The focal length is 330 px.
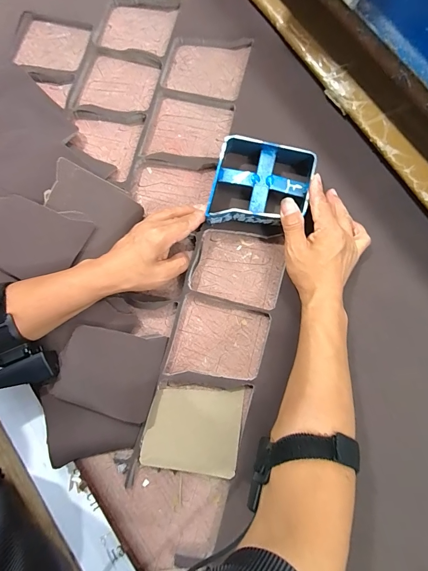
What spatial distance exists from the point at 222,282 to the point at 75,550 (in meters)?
0.38

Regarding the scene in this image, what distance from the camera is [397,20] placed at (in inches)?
13.09

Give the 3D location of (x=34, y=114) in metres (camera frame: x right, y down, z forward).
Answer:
(-0.247, -0.235, 0.448)

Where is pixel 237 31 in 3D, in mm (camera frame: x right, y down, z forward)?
(34, -364, 468)

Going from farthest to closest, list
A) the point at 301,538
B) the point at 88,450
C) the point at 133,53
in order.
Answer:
the point at 133,53 > the point at 88,450 > the point at 301,538

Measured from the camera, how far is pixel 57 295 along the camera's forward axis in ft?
1.12

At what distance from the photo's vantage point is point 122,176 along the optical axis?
0.45m

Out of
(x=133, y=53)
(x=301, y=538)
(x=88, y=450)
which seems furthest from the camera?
(x=133, y=53)

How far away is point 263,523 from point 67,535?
0.29 metres

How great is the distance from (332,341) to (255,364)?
0.11m

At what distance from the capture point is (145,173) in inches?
17.52

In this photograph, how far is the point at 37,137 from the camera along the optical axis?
0.43 meters

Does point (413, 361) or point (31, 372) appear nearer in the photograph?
point (31, 372)

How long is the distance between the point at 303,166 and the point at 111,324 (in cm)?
31.5

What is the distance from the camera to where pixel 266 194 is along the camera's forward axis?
15.80 inches

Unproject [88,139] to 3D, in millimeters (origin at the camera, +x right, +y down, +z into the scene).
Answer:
(-177, -206, 458)

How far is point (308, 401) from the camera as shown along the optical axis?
0.29m

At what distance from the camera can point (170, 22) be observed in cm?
48.4

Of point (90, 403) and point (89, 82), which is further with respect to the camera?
point (89, 82)

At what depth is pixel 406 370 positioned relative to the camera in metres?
0.40

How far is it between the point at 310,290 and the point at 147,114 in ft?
1.07

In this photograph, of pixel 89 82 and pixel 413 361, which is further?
pixel 89 82

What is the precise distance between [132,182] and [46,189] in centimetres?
10.8
